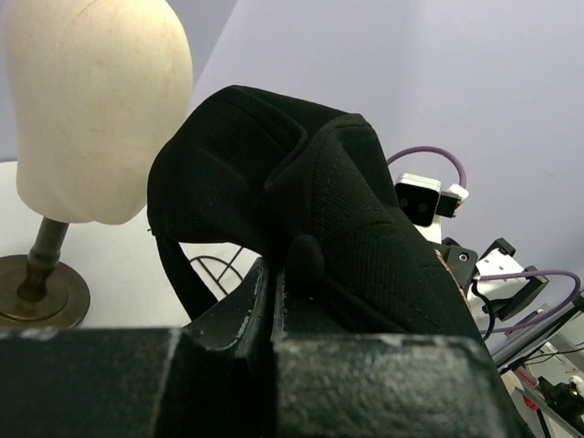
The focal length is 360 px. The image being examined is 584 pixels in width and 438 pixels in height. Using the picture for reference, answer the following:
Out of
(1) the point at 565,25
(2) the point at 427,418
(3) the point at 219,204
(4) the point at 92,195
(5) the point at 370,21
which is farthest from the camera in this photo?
(5) the point at 370,21

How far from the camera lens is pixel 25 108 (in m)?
0.306

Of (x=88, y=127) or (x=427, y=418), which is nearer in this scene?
(x=427, y=418)

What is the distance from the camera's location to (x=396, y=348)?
1.29 inches

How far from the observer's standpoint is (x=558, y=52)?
68.0 centimetres

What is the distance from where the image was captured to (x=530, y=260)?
0.786m

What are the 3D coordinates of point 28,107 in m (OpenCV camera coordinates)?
(-0.224, -0.099, 0.304)

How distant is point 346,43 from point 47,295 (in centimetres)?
76.7

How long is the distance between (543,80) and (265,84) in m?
0.608

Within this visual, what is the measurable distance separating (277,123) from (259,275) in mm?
58

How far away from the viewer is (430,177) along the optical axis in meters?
0.820

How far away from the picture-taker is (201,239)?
0.477 feet

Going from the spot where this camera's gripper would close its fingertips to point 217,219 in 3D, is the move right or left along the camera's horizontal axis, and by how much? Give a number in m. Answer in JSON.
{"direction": "left", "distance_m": 0.023}

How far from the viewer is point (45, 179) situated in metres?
0.337

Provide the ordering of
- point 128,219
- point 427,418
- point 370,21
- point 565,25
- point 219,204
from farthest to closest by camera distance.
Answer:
point 370,21
point 565,25
point 128,219
point 219,204
point 427,418

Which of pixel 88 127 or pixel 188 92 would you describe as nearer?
pixel 88 127

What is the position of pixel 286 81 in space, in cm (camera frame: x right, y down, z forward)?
(-0.8, -35.3, 89.2)

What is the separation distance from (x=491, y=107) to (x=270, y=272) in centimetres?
79.6

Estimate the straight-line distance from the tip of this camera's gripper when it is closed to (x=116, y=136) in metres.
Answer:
0.237

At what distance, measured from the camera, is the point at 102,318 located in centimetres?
55.4

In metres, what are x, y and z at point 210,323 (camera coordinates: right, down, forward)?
(-0.018, 0.023, 0.081)

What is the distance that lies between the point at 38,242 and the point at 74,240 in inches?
8.17

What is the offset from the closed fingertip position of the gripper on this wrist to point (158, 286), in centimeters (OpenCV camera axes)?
(-24.0, 10.1, 51.5)

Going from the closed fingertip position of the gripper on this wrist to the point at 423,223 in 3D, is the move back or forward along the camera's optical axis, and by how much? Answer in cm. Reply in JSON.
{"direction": "forward", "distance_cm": 19.3}

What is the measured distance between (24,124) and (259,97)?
11.24 inches

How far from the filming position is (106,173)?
0.324m

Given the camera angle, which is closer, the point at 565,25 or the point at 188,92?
the point at 188,92
